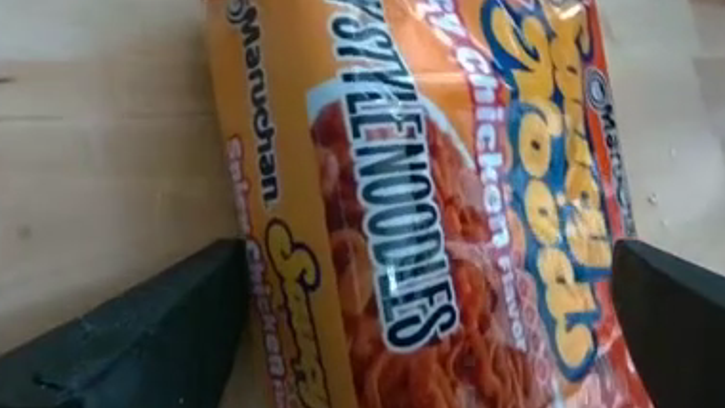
<question>Along the viewing direction, how far away is the surface at (220, 264)? A rough figure will do. Reply in plain English.</question>
<answer>I'd estimate 9 cm.</answer>
<question>What depth does the camera see the surface at (300, 405) at? A rough figure will do. Reply in plain English.</question>
<answer>The surface at (300, 405) sits about 9 cm away.</answer>
<question>What distance is the surface at (489, 248) from the camera at? A rough figure will do. Reply in plain English.</question>
<answer>9 cm from the camera.</answer>
<question>Tell me the distance from the camera to the surface at (401, 134). A rough figure will do. Reply in plain English.</question>
<answer>Roughly 9 cm.</answer>
<question>What's the 3D distance the surface at (489, 248) to the surface at (300, 405)? A rough figure will do. Reply in plain English.</question>
<answer>I get 4 cm.</answer>
